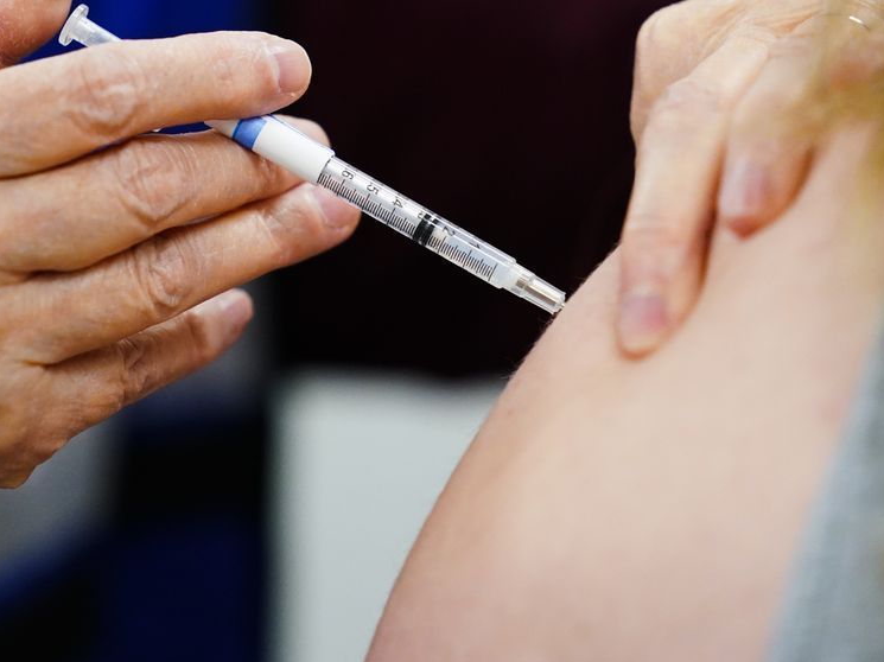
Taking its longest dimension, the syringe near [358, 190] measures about 0.120 metres.
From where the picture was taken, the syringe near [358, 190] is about 0.355 metres away.
